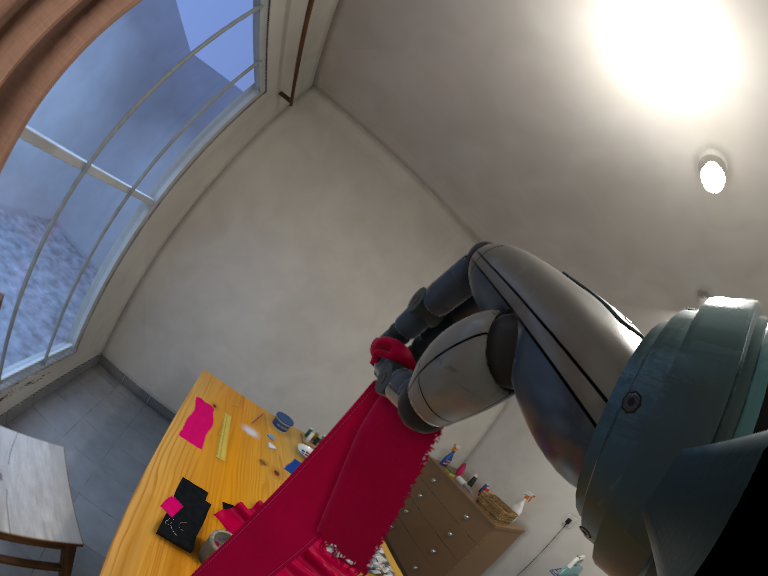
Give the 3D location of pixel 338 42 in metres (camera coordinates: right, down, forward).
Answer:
(-0.251, -1.353, 1.287)

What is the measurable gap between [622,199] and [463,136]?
0.872m

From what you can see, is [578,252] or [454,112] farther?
[578,252]

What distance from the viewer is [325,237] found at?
194.4 cm

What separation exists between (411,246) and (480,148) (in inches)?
35.14

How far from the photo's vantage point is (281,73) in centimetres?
128.5

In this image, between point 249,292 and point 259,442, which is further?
point 249,292

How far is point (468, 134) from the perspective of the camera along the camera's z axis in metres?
1.414

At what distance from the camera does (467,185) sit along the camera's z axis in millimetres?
1820

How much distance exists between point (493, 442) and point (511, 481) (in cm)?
46.0

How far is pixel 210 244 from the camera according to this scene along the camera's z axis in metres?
1.691

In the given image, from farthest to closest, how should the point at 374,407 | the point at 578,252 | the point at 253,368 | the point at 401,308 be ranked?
the point at 401,308, the point at 253,368, the point at 578,252, the point at 374,407

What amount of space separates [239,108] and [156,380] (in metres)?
1.777

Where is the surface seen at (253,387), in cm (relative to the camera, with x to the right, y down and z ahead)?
(-87.4, 66.7, 184.2)

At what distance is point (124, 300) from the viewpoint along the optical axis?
1.447 metres

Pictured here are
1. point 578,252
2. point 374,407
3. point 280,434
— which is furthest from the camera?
point 578,252

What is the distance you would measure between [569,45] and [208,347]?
238.2cm

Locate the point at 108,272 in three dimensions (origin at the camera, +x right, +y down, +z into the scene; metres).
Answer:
(-1.396, -0.079, 1.099)

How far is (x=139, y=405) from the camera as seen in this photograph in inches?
58.70

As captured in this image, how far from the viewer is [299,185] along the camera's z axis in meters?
1.856

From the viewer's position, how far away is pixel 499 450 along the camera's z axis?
2.302m

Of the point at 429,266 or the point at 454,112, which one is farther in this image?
the point at 429,266

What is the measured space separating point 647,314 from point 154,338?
3.225m
